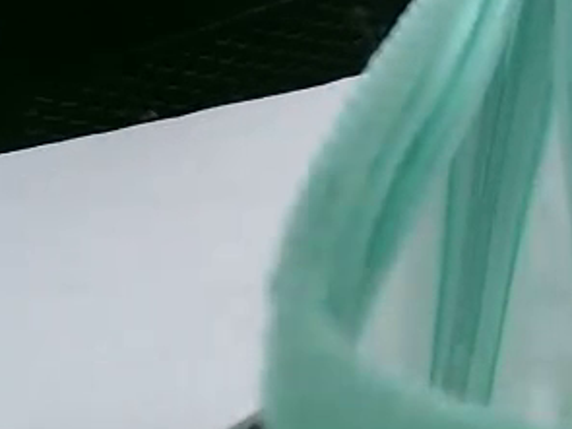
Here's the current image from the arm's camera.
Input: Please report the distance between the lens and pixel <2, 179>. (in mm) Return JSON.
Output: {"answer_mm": 480}
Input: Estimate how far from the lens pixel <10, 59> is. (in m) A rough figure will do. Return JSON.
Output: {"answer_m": 0.85}
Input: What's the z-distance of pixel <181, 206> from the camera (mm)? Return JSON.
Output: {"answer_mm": 434}
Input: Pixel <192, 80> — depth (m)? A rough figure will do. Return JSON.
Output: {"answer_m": 0.89}
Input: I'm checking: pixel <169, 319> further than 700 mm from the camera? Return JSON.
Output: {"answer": false}
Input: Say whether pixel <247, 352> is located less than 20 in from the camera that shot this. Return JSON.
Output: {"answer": true}
